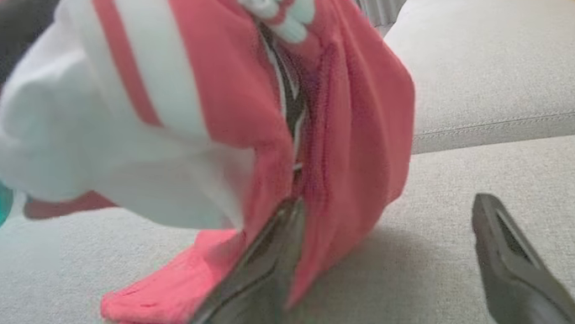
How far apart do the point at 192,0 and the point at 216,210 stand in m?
0.053

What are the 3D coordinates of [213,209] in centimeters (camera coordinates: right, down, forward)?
(-1.9, 1.3, 11.9)

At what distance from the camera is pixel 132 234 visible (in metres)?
0.429

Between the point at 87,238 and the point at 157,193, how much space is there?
15.25 inches

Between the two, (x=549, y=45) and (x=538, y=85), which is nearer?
(x=538, y=85)

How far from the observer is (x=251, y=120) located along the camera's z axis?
105 mm

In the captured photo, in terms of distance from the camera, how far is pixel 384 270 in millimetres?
247

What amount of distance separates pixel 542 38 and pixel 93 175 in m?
0.764

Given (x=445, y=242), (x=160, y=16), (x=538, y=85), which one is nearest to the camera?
(x=160, y=16)

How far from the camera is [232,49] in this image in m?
0.103

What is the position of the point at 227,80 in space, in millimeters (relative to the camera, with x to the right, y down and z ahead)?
(-13, -18, 100)

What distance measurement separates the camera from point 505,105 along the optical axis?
506 millimetres

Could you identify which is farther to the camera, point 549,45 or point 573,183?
point 549,45

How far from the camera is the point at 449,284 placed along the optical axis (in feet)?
0.715

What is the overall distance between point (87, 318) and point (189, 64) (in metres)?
0.283

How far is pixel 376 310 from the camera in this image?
0.731 ft

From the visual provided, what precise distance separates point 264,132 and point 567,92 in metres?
0.524

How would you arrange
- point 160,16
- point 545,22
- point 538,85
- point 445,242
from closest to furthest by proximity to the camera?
point 160,16 → point 445,242 → point 538,85 → point 545,22

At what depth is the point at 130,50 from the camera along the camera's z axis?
9.3 cm

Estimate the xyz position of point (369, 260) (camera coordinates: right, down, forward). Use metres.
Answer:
(0.052, 0.063, 0.260)

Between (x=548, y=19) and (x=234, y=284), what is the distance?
920 mm

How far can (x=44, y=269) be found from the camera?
0.423 m

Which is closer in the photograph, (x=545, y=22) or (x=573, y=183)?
(x=573, y=183)
